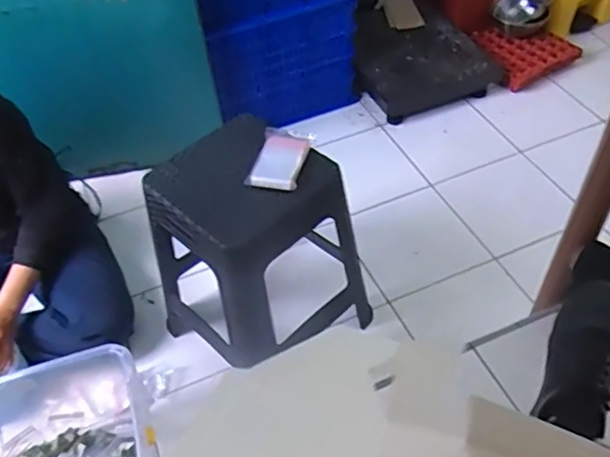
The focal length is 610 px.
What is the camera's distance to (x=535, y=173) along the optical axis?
5.548 ft

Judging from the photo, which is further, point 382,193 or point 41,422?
point 382,193

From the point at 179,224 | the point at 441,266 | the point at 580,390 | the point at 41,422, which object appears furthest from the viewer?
the point at 441,266

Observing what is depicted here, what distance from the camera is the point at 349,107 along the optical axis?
1.87 m

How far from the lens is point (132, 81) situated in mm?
1575

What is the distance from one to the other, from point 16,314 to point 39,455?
0.961 ft

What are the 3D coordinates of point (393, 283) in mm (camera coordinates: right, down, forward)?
(215, 132, 1483)

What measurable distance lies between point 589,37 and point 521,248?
98.0 cm

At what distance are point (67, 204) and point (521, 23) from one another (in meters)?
1.47

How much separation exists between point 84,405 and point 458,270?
908 millimetres

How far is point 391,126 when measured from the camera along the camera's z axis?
1.82m

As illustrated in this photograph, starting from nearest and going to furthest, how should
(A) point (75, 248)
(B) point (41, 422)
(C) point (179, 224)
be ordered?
1. (C) point (179, 224)
2. (B) point (41, 422)
3. (A) point (75, 248)

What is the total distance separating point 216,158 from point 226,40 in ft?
1.80

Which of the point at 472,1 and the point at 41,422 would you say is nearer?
the point at 41,422

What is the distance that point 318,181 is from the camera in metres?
1.06

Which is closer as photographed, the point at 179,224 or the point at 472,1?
the point at 179,224

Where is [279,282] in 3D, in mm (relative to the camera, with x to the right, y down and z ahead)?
(-60, 127, 1447)

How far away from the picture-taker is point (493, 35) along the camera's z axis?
1.94 metres

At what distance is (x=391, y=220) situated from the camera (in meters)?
1.62

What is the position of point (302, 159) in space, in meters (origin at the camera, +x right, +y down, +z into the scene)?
(-0.004, -0.122, 1.080)

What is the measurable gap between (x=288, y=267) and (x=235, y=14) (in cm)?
62.9

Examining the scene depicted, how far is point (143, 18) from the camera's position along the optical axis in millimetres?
1468

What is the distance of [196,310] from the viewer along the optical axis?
1433 millimetres
